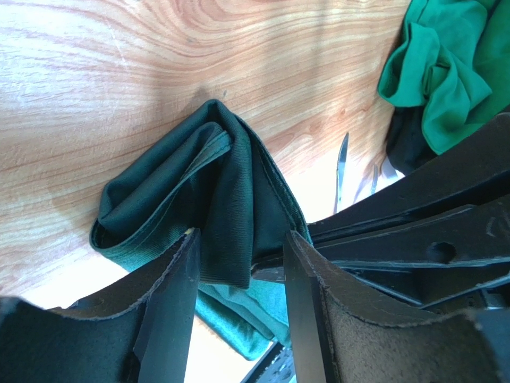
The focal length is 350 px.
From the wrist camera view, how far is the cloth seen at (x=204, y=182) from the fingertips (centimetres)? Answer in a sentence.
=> The distance from the fingertips to the cloth seen at (x=204, y=182) is 3.0 centimeters.
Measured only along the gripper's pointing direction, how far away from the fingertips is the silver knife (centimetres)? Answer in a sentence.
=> The fingertips would draw even with the silver knife after a forward move of 17.2 centimeters.
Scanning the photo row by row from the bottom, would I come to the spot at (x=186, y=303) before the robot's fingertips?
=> Yes.
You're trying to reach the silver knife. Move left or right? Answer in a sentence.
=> For alignment with the silver knife, the direction of travel is right.
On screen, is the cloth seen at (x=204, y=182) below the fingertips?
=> No.
